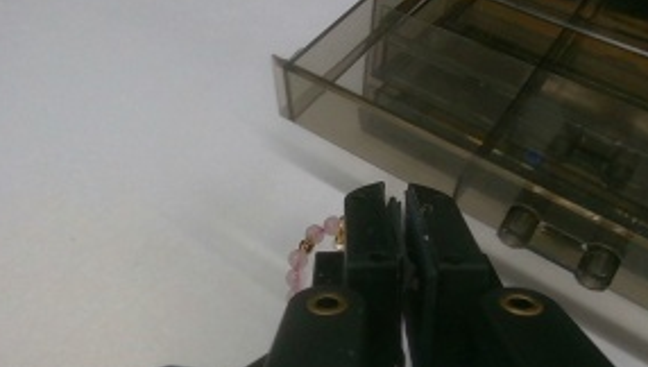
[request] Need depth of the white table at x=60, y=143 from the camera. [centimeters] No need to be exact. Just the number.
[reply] 28
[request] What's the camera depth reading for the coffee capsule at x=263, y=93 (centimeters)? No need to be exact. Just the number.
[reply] Not in frame.
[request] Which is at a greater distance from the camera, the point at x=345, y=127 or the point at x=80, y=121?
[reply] point at x=80, y=121
